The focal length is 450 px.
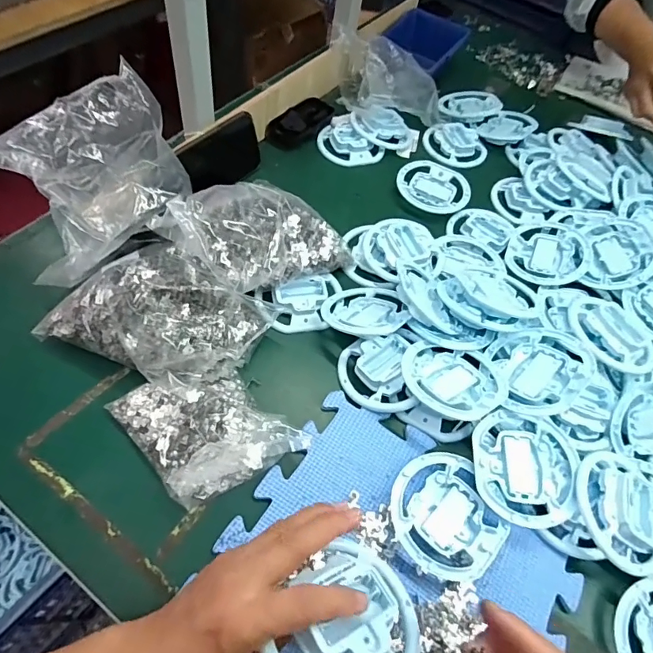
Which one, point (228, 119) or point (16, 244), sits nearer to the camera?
point (16, 244)

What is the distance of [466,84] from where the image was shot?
33.80 inches

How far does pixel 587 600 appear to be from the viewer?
41.5cm

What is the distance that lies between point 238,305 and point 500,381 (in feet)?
0.942

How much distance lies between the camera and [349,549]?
1.049 ft

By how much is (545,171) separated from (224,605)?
683 mm

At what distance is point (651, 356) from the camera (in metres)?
0.508

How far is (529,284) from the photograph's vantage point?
564 millimetres

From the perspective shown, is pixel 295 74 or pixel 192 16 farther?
pixel 295 74

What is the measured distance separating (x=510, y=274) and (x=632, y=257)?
0.154 m

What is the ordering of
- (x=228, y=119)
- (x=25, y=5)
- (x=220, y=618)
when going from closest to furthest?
(x=220, y=618)
(x=228, y=119)
(x=25, y=5)

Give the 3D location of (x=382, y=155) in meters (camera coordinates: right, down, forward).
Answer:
(0.087, -0.267, 0.703)

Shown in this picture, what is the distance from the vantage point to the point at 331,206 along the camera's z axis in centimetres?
64.8

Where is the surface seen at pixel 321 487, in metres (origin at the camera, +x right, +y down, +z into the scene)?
(-0.005, 0.152, 0.426)

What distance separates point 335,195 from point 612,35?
0.528 m

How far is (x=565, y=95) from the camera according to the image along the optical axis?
0.868 m

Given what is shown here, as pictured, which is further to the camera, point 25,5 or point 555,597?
point 25,5

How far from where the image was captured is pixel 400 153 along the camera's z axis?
2.347 ft

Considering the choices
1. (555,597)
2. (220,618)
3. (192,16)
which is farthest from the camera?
(192,16)

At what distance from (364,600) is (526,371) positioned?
29.3cm

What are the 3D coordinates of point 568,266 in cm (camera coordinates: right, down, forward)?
(31.2, -7.7, 58.3)

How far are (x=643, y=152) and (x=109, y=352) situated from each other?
85.4 centimetres

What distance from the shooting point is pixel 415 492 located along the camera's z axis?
417mm
